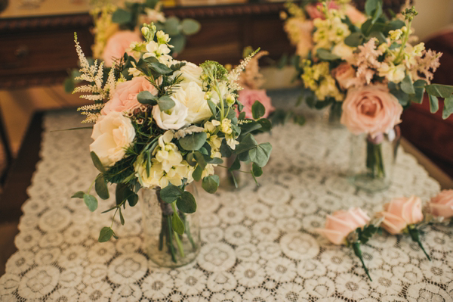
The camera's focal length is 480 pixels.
Which of these two is further from the camera: the yellow flower cluster seen at (x=320, y=80), the glass mason jar vase seen at (x=164, y=232)? The yellow flower cluster is the more distant one.
Compute the depth difference, the pink rose seen at (x=371, y=110) minus the white astilbe spike seen at (x=95, y=85). (Unit: millimetres) The pink rose seen at (x=371, y=110) sits 159 mm further back.
How far into the scene is the white rose seen at (x=112, y=137), counting from the camera? (Unit: millimetres) It's roughly 628 mm from the lens.
